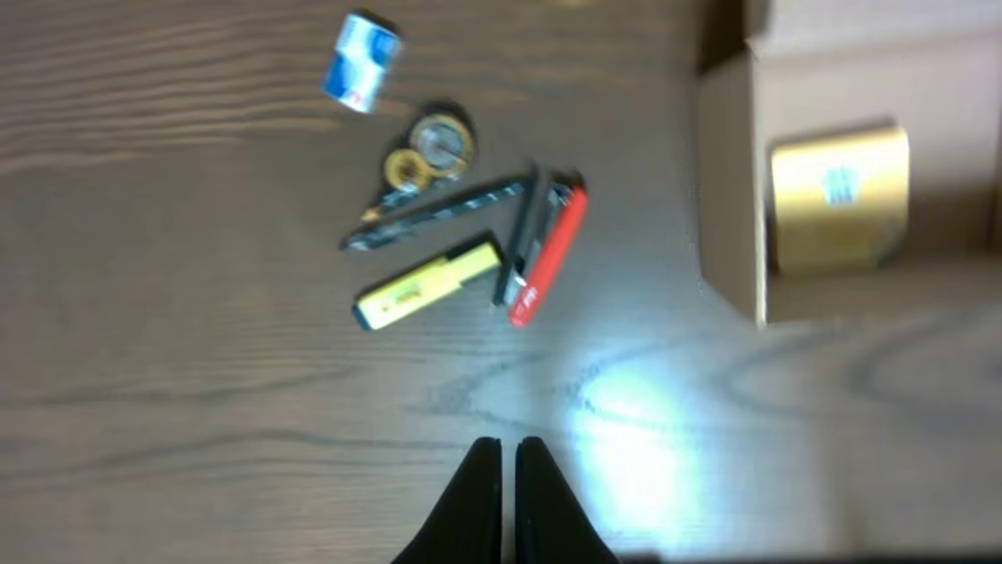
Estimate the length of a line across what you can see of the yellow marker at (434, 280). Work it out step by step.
Actual size ≈ 11.5 cm
Edges: (357, 318), (495, 251)
Apparent size = sqrt((495 - 357)^2 + (318 - 251)^2) = 153 px
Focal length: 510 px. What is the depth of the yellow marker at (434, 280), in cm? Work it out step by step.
Depth = focal length * actual size / apparent size = 510 * 11.5 / 153 = 38.3 cm
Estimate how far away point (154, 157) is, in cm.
36.9
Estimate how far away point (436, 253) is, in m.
0.369
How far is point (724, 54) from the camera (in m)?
0.319
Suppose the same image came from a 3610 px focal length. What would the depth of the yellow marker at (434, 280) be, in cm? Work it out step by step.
Depth = focal length * actual size / apparent size = 3610 * 11.5 / 153 = 271.3 cm
